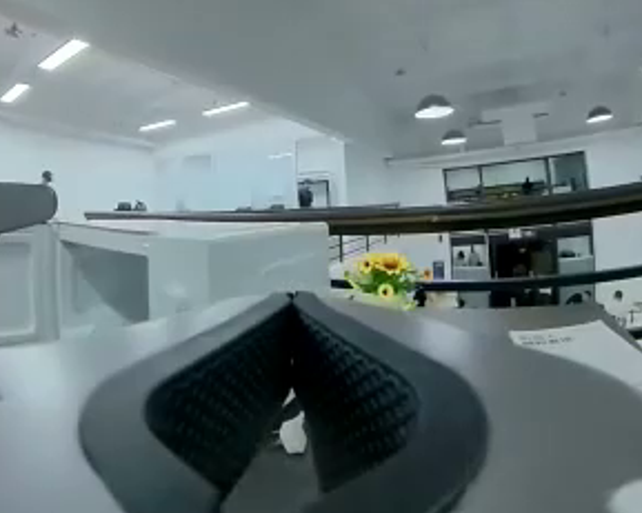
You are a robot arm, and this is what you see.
Seen from the camera, the microwave at <123, 274> lies at a depth of 0.69 m.
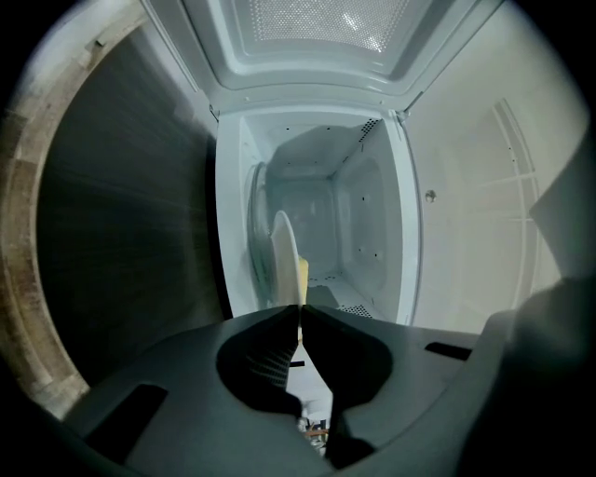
Seen from the camera, the surface at <368, 268> lies at a depth of 0.26 m.
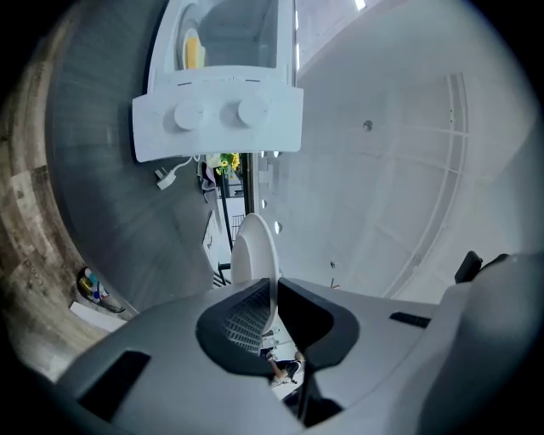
Seen from the camera, the surface at <188, 166> lies at a depth of 0.36 m.
